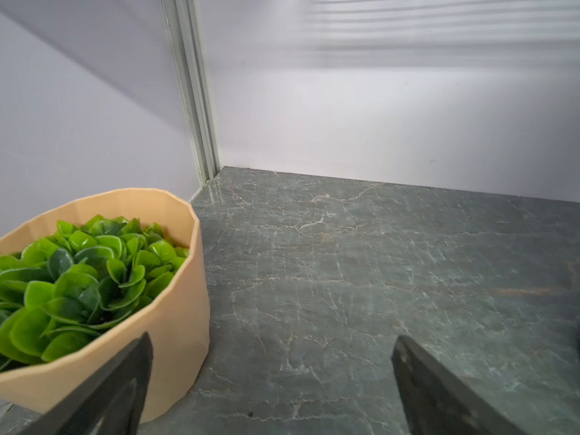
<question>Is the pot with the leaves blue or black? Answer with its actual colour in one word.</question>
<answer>Beige</answer>
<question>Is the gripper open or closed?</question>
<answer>The gripper is open.</answer>
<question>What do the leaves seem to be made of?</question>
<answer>They seem to be made of plastic.</answer>
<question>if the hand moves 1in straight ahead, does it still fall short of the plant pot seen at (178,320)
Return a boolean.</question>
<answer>true</answer>
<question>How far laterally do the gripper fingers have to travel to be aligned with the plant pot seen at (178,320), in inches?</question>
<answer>left: 2.0</answer>
